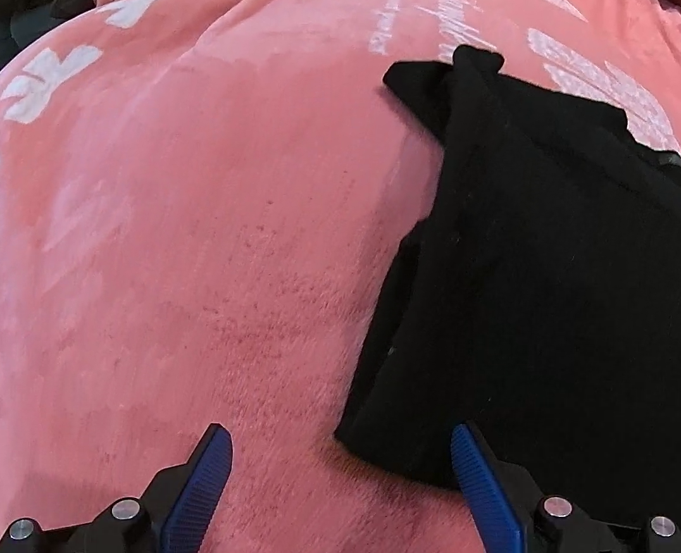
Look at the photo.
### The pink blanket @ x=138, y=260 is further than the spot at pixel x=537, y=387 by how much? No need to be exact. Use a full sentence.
From the viewpoint, the pink blanket @ x=138, y=260 is farther than the spot at pixel x=537, y=387 by approximately 21 mm.

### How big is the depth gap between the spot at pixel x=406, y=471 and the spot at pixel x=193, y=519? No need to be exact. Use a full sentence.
From the camera, the spot at pixel x=406, y=471 is more distant than the spot at pixel x=193, y=519 by 41 mm.

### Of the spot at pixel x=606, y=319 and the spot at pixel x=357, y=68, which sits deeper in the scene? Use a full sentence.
Between the spot at pixel x=606, y=319 and the spot at pixel x=357, y=68, the object deeper in the scene is the spot at pixel x=357, y=68.

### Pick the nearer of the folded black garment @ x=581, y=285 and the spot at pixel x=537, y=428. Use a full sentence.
When the folded black garment @ x=581, y=285 and the spot at pixel x=537, y=428 are compared by distance to the camera, the closer is the spot at pixel x=537, y=428.

